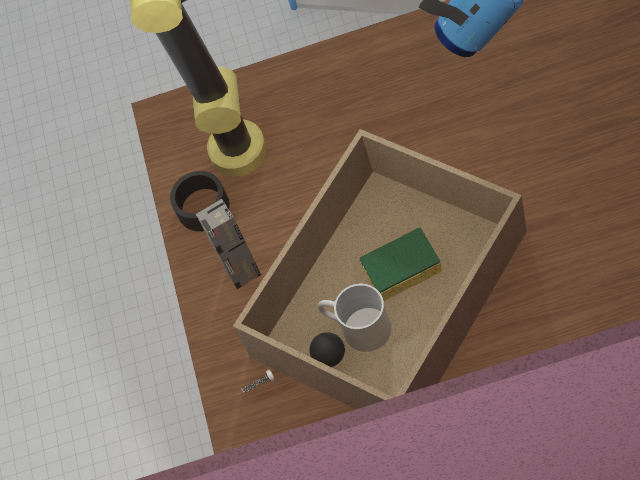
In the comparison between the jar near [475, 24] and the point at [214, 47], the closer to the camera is the jar near [475, 24].
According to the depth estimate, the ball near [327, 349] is 8 ft from the camera.
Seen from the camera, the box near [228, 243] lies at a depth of 8 ft.
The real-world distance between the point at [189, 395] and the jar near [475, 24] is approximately 4 ft.
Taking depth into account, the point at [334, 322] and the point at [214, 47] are 5 ft apart.
